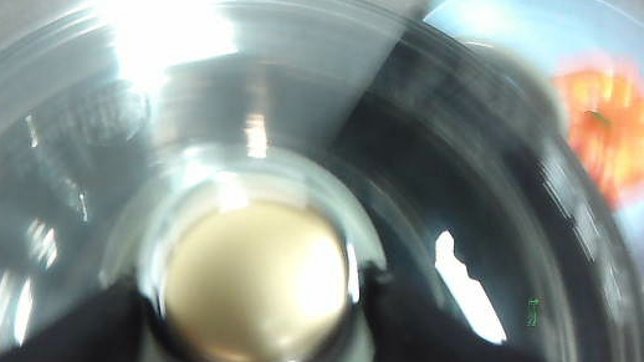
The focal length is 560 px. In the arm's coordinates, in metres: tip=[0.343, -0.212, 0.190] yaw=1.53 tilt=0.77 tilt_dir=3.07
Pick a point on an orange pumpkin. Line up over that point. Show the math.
Orange pumpkin: at (601, 88)
Spot straight below the gripper: (255, 281)
Gap right in the image ≈ 0.188 m
Gap up in the image ≈ 0.130 m
Image right, in the arm's axes = (cos(yaw), sin(yaw)) = (cos(1.53), sin(1.53)) = (0.041, 0.999)
Image up, in the arm's axes = (-sin(yaw), cos(yaw)) = (-0.999, 0.041)
Move = gap right * image right + gap up * image up = 0.188 * (0.041, 0.999) + 0.130 * (-0.999, 0.041) = (-0.122, 0.193) m
New position = tip + move = (0.343, -0.212) + (-0.122, 0.193) = (0.221, -0.019) m
Length of the move = sqrt((-0.122)^2 + 0.193^2) = 0.228 m
Lined up before the move (within 0.02 m)? 0.228 >= 0.02, so no
